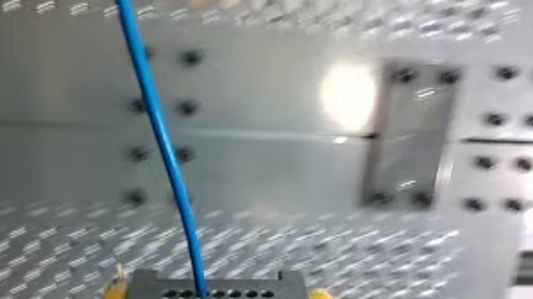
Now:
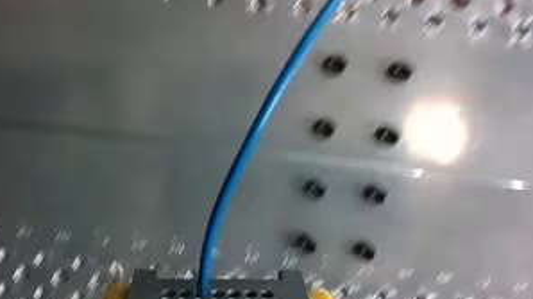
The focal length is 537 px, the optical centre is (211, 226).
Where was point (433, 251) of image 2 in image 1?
[238, 193]
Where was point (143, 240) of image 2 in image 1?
[10, 206]
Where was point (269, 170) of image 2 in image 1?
[103, 141]
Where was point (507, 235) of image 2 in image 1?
[290, 176]
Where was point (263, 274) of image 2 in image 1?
[111, 224]
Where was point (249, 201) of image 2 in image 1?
[91, 167]
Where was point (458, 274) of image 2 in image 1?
[259, 209]
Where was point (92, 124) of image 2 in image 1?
out of view
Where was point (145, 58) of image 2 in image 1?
out of view
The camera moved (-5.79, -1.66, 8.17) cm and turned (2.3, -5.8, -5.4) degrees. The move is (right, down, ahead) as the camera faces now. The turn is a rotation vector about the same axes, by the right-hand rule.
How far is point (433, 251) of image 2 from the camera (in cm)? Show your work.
In image 1: (238, 193)
Lens distortion: small
Without the rotation = (238, 193) rotated by (-2.3, 5.8, 5.4) degrees = (295, 220)
Disparity in x = 295 - 433 = -138 px
Pixels from centre = 295 - 211 = 84 px
Depth = (focal length * move right - pixels from centre * move ahead) / disparity = (537 * (-5.79) - 84 * 8.17) / (-138) = (-3109.23 - 686.28) / (-138) = -3795.51 / (-138) = 27.5 cm
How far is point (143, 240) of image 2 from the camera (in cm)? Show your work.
In image 1: (10, 206)
Lens distortion: small
Without the rotation = (10, 206) rotated by (-2.3, 5.8, 5.4) degrees = (72, 212)
Disparity in x = 72 - 143 = -71 px
Pixels from centre = 72 - 211 = -139 px
Depth = (focal length * move right - pixels from centre * move ahead) / disparity = (537 * (-5.79) - (-139) * 8.17) / (-71) = (-3109.23 - (-1135.63)) / (-71) = -1973.6 / (-71) = 27.8 cm
